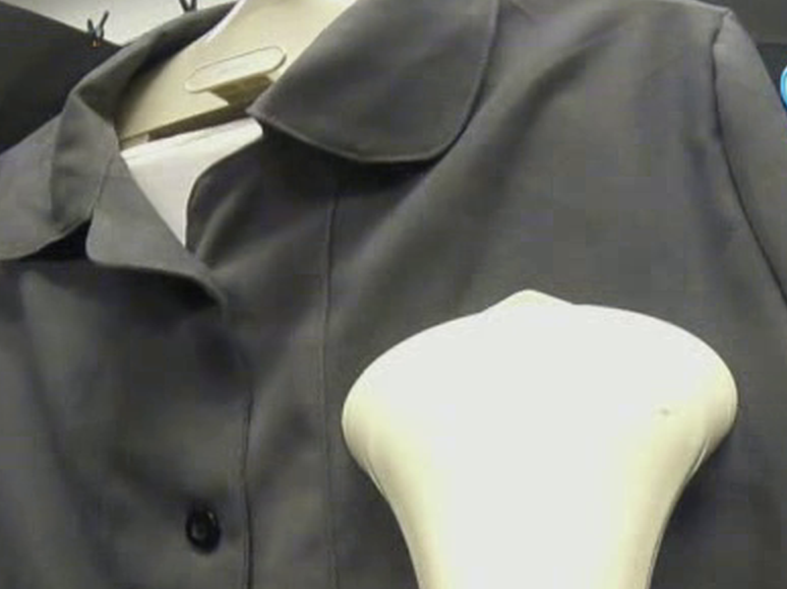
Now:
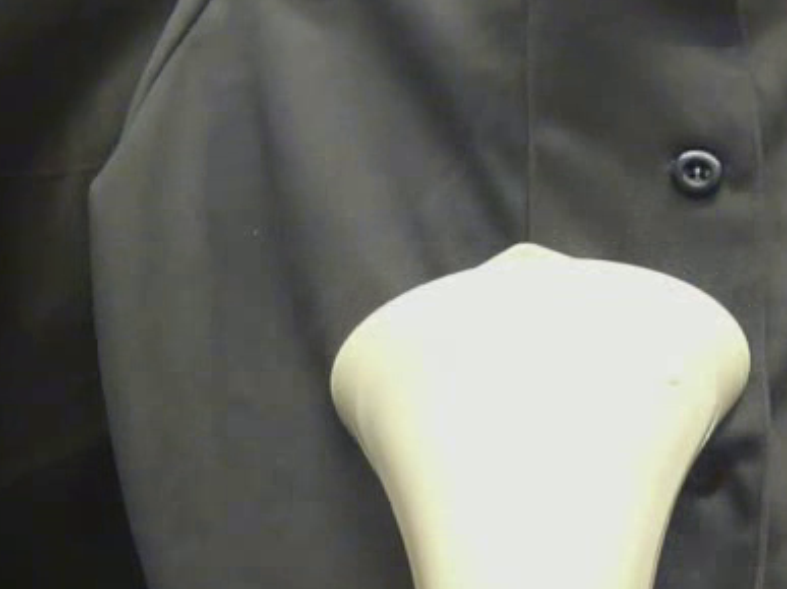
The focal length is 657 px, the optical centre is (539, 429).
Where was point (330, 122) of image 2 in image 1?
[12, 461]
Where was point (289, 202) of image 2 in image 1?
out of view
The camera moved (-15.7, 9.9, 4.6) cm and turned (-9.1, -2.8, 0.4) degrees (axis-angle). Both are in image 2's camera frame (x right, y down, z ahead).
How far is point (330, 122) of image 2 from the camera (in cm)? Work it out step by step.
Match in image 1: (12, 461)
Lens distortion: too large to triangulate
Depth ~ 18.8 cm
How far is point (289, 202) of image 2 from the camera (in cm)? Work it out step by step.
Match in image 1: out of view, so can't triangulate
Depth ~ 19.4 cm
